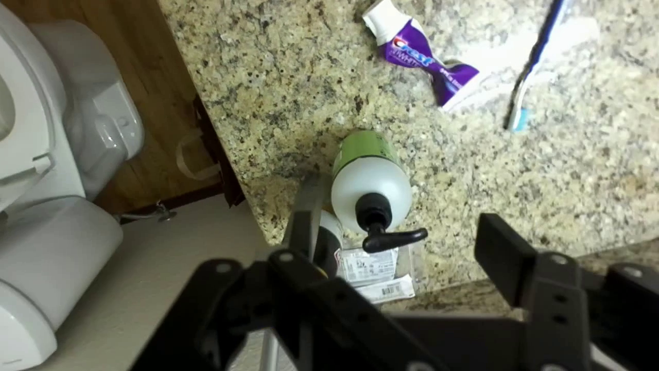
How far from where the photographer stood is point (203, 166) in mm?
963

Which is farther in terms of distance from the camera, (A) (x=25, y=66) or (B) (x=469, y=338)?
(A) (x=25, y=66)

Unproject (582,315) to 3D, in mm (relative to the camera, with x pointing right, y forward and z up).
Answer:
(59, 87, -30)

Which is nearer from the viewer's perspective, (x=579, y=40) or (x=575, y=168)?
(x=579, y=40)

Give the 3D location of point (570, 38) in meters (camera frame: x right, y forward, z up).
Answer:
(0.229, 0.359, 0.141)

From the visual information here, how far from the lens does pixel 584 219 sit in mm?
432

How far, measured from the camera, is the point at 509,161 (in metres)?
0.409

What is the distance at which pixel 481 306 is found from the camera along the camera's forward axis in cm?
43.2

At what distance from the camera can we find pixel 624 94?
14.82 inches

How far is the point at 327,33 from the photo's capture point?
36.9 centimetres

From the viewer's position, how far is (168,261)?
36.85 inches

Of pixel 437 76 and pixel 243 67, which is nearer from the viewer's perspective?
pixel 437 76

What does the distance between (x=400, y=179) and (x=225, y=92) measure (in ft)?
0.704

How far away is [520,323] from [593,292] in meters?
0.037

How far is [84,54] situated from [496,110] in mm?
1179

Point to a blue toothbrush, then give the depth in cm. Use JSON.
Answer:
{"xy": [538, 51], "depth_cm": 36.1}

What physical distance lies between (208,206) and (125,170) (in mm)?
376

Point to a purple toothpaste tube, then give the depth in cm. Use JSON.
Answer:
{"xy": [414, 51], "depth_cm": 34.5}

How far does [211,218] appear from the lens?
1132mm
